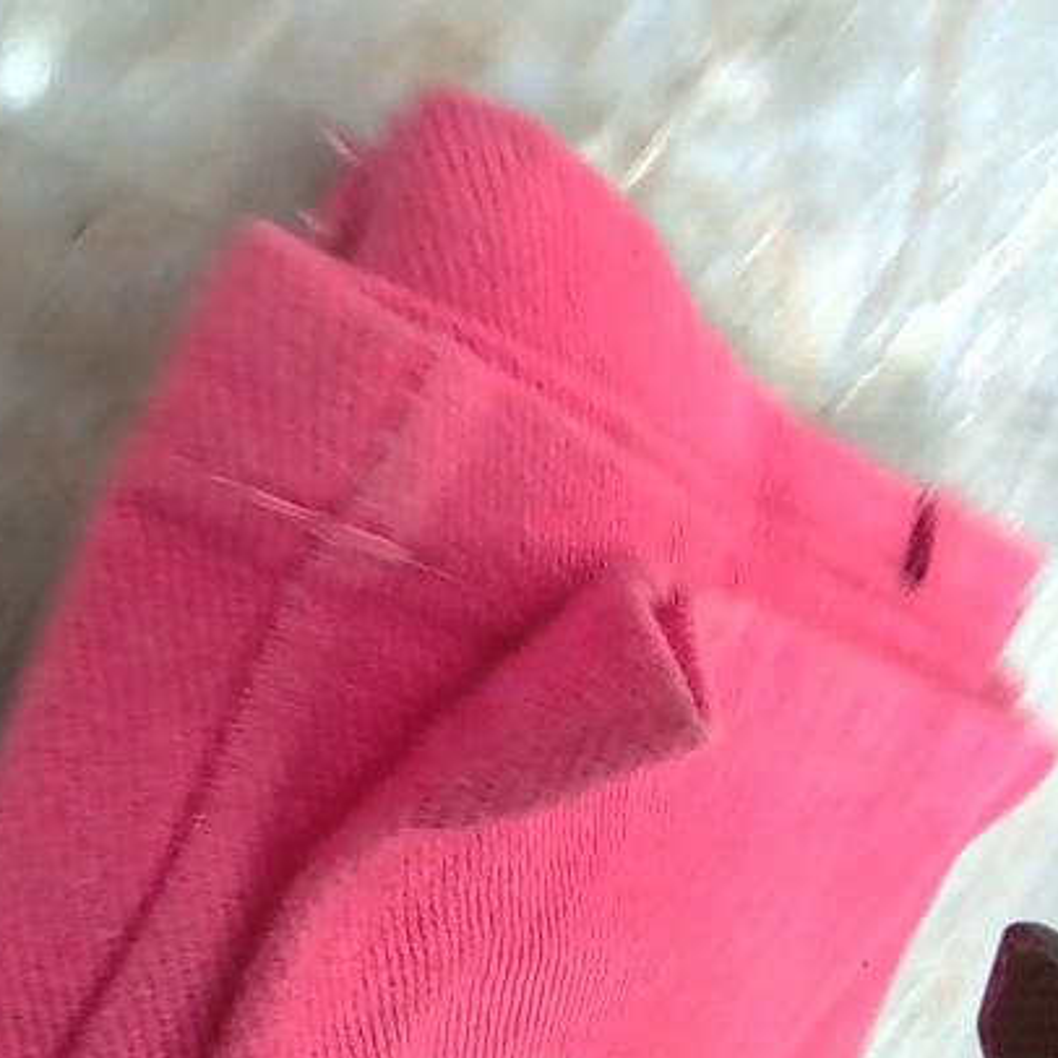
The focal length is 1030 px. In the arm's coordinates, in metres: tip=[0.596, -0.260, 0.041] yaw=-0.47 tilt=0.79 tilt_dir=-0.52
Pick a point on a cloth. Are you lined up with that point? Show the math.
Cloth: at (509, 743)
Spot straight below the gripper: (426, 934)
Offset right in the picture ~ 0.011 m
Offset up in the picture ~ 0.019 m
Picture right, in the arm's axes = (cos(yaw), sin(yaw)) = (cos(-0.47), sin(-0.47)) = (0.892, -0.453)
Picture up, in the arm's axes = (-sin(yaw), cos(yaw)) = (0.453, 0.892)
Move = offset right * picture right + offset up * picture up = 0.011 * (0.892, -0.453) + 0.019 * (0.453, 0.892) = (0.018, 0.012) m
Target = tip + move = (0.596, -0.260) + (0.018, 0.012) = (0.614, -0.248) m
Distance to move = sqrt(0.018**2 + 0.012**2) = 0.022 m
Lined up (within 0.02 m)? 0.022 >= 0.02, so no
